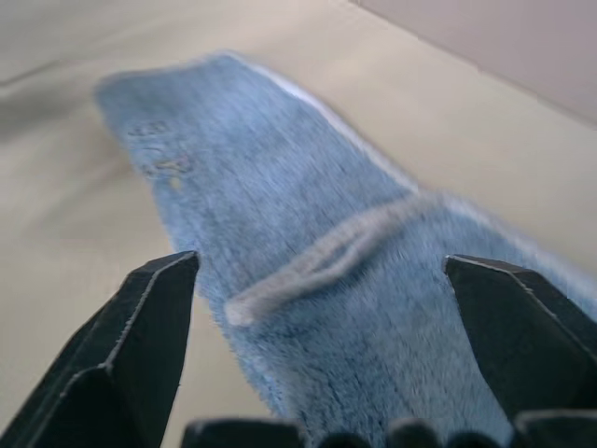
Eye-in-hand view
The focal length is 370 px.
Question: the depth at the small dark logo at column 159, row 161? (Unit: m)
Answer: 0.225

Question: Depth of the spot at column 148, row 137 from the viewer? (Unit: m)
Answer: 0.238

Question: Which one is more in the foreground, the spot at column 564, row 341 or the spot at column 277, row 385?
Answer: spot at column 564, row 341

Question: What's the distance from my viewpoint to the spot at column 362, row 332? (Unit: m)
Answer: 0.140

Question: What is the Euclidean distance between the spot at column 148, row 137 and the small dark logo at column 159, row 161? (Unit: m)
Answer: 0.025

